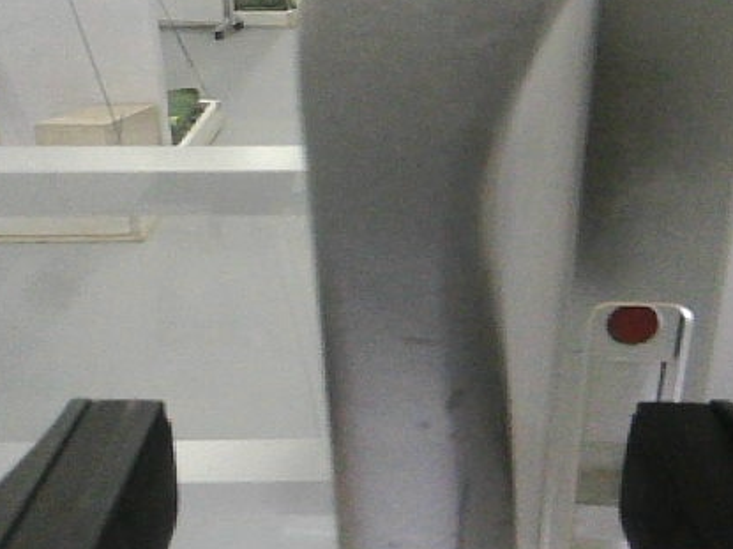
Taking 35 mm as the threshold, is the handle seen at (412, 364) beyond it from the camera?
Yes
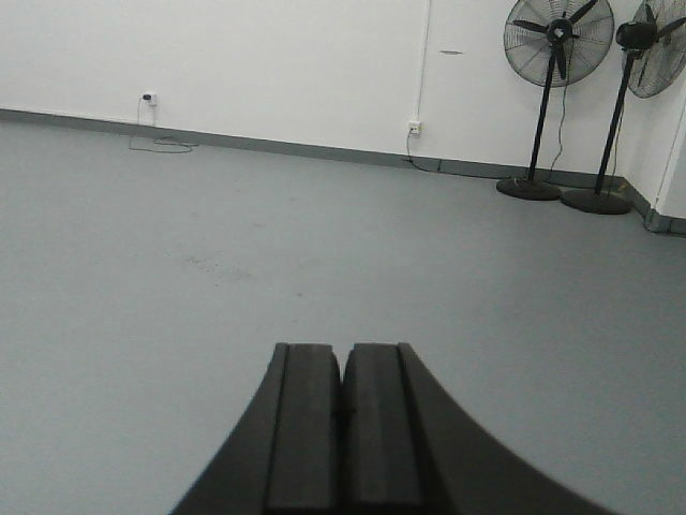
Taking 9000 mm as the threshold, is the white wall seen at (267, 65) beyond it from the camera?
No
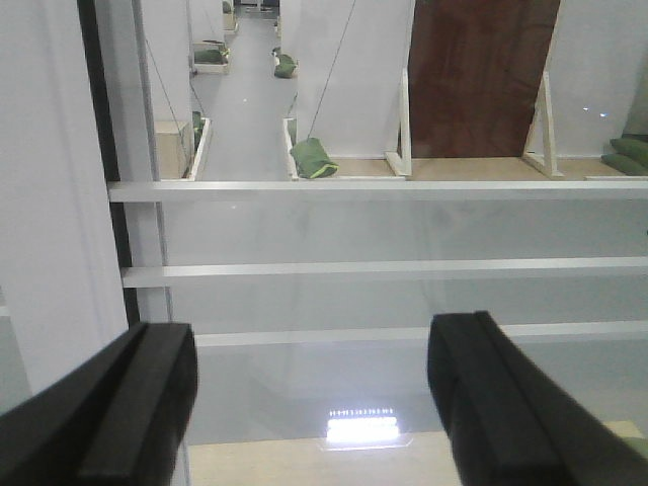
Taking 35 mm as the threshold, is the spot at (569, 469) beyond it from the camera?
Yes
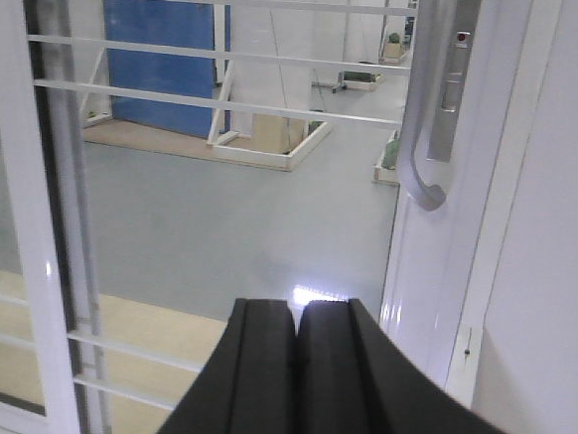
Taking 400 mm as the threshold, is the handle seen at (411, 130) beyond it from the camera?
Yes
